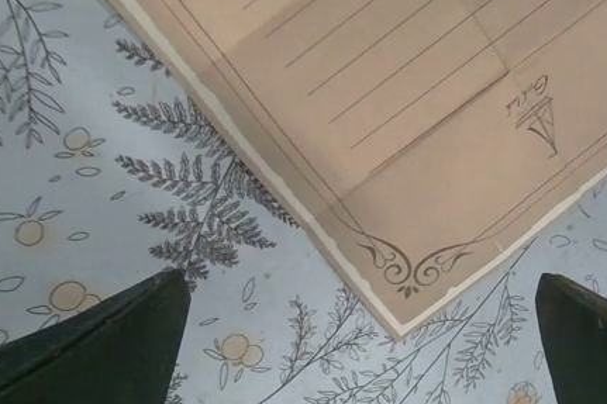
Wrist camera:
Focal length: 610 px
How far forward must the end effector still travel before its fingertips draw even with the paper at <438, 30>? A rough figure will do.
around 11 centimeters
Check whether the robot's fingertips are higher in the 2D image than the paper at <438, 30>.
no
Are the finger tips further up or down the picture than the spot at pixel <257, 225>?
down
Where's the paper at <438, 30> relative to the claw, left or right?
right
